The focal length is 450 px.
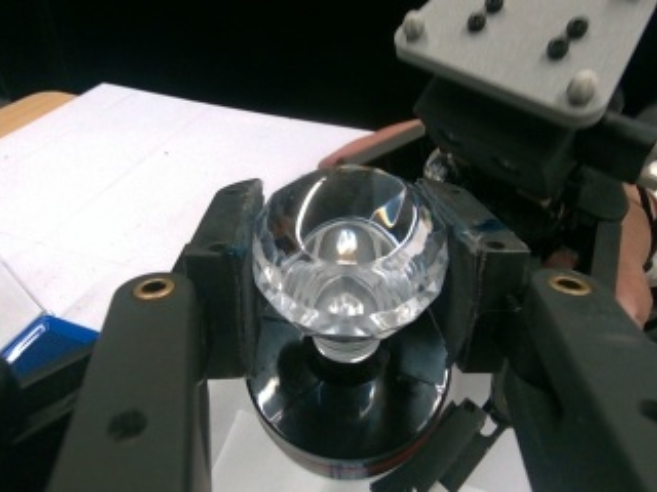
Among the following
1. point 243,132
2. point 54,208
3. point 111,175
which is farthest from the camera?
point 243,132

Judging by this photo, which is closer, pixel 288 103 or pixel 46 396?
pixel 46 396

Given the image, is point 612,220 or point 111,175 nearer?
point 612,220

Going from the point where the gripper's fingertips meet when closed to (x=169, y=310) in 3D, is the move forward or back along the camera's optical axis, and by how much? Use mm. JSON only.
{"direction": "back", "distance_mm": 37}

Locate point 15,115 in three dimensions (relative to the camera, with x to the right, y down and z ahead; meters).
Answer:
(-0.365, -0.152, 0.506)

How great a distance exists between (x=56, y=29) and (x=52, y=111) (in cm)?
87.0

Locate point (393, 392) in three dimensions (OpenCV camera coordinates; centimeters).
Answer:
(1.5, 3.5, 10.7)

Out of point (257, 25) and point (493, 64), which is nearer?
point (493, 64)

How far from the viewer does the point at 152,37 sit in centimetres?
98.5

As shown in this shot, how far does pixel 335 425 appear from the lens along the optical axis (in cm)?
10.2

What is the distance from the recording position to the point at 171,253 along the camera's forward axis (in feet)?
1.058

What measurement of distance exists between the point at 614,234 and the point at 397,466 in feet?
0.313

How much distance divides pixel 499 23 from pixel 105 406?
0.399ft

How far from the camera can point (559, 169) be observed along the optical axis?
12.3 cm

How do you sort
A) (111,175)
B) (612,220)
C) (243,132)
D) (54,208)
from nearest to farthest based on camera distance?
(612,220) → (54,208) → (111,175) → (243,132)

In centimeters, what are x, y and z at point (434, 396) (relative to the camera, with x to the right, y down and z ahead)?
(2.5, 3.6, 10.7)

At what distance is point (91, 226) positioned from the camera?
1.111 ft

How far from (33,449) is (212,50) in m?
0.982

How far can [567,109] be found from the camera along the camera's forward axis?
0.345ft

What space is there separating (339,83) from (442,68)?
2.423ft

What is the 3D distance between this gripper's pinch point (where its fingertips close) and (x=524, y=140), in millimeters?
55

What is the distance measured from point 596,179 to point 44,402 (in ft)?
0.523

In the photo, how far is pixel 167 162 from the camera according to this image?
42.1cm

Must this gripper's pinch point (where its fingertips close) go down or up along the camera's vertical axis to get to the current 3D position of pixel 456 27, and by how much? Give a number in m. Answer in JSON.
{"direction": "up", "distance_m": 0.054}

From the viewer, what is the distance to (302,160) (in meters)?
0.442

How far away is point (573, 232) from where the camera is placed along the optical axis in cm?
14.4

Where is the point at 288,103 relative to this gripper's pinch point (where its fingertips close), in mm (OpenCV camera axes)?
(-82, -280, 779)
